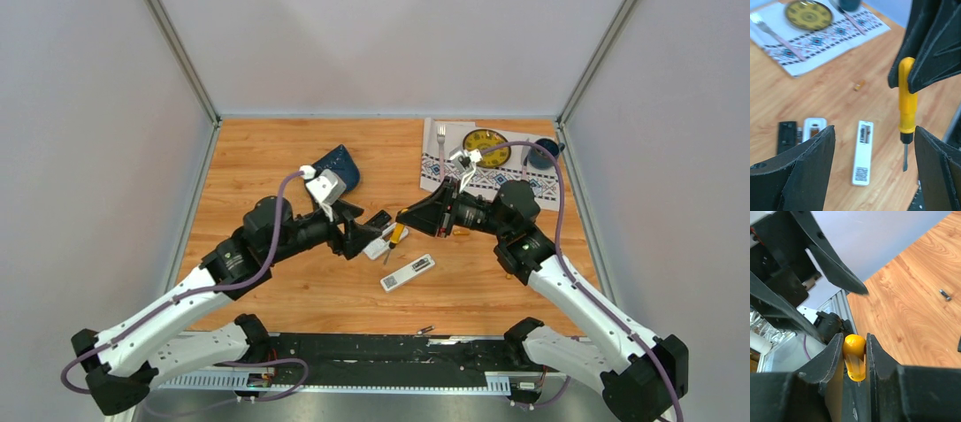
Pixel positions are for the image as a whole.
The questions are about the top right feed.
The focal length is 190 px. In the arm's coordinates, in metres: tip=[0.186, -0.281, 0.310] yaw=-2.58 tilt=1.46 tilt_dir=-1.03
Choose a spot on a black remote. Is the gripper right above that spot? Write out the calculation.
Black remote: at (787, 137)
Spot straight below the gripper: (846, 190)
Gap right in the image ≈ -0.140 m
Gap up in the image ≈ 0.100 m
Image right, in the arm's axes = (cos(yaw), sin(yaw)) = (cos(-2.58), sin(-2.58)) = (-0.846, -0.533)
Image up, in the arm's axes = (-sin(yaw), cos(yaw)) = (0.533, -0.846)
Move = gap right · image right + gap up · image up = -0.140 · (-0.846, -0.533) + 0.100 · (0.533, -0.846) = (0.172, -0.010) m
New position = tip + move = (0.186, -0.281) + (0.172, -0.010) = (0.358, -0.291) m
Distance to move = √(0.172² + (-0.010)²) = 0.172 m
Lined up (within 0.02 m)? 0.172 ≥ 0.02, so no
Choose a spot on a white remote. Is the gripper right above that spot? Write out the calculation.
White remote: at (863, 151)
Spot straight below the gripper: (846, 190)
Gap right in the image ≈ 0.031 m
Gap up in the image ≈ 0.081 m
Image right, in the arm's axes = (cos(yaw), sin(yaw)) = (cos(-2.58), sin(-2.58)) = (-0.846, -0.533)
Image up, in the arm's axes = (-sin(yaw), cos(yaw)) = (0.533, -0.846)
Move = gap right · image right + gap up · image up = 0.031 · (-0.846, -0.533) + 0.081 · (0.533, -0.846) = (0.017, -0.085) m
New position = tip + move = (0.186, -0.281) + (0.017, -0.085) = (0.203, -0.366) m
Distance to move = √(0.017² + (-0.085)²) = 0.087 m
Lined up (within 0.02 m)? 0.087 ≥ 0.02, so no
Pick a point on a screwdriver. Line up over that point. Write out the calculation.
Screwdriver: at (907, 110)
Spot straight below the gripper: (846, 190)
Gap right in the image ≈ 0.034 m
Gap up in the image ≈ 0.029 m
Image right, in the arm's axes = (cos(yaw), sin(yaw)) = (cos(-2.58), sin(-2.58)) = (-0.846, -0.533)
Image up, in the arm's axes = (-sin(yaw), cos(yaw)) = (0.533, -0.846)
Move = gap right · image right + gap up · image up = 0.034 · (-0.846, -0.533) + 0.029 · (0.533, -0.846) = (-0.013, -0.043) m
New position = tip + move = (0.186, -0.281) + (-0.013, -0.043) = (0.173, -0.324) m
Distance to move = √((-0.013)² + (-0.043)²) = 0.045 m
Lined up before moving (within 0.02 m)? 0.045 ≥ 0.02, so no
